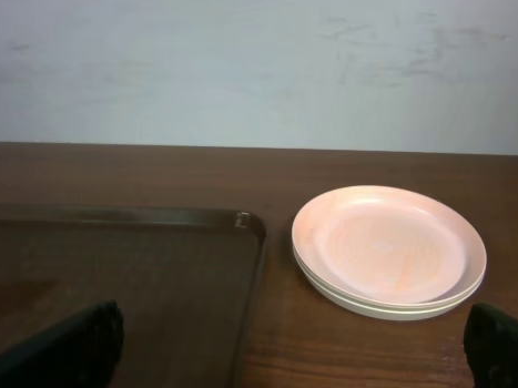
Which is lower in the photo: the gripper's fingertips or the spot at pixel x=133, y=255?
The gripper's fingertips are lower in the photo.

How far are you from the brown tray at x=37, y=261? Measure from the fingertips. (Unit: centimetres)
The gap is 39.1 cm.

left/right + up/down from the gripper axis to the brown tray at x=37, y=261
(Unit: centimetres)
It's 27.0 cm to the left and 15.6 cm down in the gripper's frame.

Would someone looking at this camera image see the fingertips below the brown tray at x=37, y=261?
Yes.

